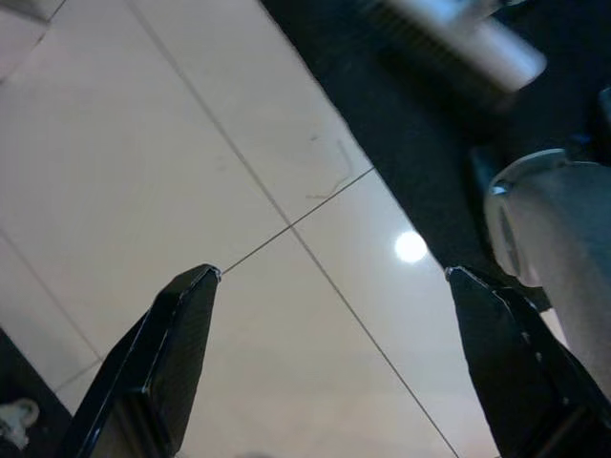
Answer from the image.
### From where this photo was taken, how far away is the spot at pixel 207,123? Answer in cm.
67.2cm.

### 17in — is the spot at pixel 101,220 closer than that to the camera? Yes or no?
No.

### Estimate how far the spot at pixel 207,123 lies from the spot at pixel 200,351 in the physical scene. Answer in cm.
62.9cm.

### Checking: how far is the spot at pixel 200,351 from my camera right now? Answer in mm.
97mm.

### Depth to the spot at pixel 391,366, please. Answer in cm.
69.0cm.

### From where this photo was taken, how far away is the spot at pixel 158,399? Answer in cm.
7.0cm.

